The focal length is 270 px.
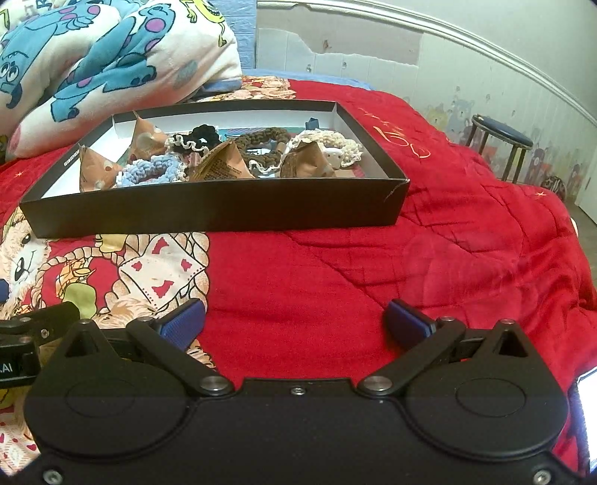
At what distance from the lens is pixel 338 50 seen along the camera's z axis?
0.937 metres

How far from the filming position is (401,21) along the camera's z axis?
847mm

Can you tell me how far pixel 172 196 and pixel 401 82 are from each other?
3.953 feet

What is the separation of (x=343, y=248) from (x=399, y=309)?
6.8 centimetres

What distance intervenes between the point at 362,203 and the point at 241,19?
106.8 cm

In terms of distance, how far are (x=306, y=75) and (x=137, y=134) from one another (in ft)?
2.414

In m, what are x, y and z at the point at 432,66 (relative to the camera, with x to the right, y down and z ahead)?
(0.607, -0.752, 0.974)

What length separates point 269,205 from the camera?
0.175 meters

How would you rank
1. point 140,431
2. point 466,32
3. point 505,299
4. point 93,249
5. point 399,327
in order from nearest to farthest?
point 140,431, point 399,327, point 505,299, point 93,249, point 466,32

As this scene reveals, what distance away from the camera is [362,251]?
17.7cm

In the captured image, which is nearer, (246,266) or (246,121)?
(246,266)

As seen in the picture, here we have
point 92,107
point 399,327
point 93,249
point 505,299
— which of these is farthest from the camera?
point 92,107

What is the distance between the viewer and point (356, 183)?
0.566 feet

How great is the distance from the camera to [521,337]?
2.50 inches

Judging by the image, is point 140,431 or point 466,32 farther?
point 466,32

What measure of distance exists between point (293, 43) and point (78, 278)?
110.9cm

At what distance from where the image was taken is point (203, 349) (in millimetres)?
121

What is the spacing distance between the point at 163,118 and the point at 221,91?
239 mm

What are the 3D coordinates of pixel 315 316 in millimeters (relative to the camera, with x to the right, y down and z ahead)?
(9, 43, 140)

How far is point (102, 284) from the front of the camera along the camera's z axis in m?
0.140

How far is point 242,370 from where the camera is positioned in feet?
0.372

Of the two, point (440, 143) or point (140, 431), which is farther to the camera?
point (440, 143)

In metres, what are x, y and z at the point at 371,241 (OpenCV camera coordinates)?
(0.050, 0.005, 0.184)
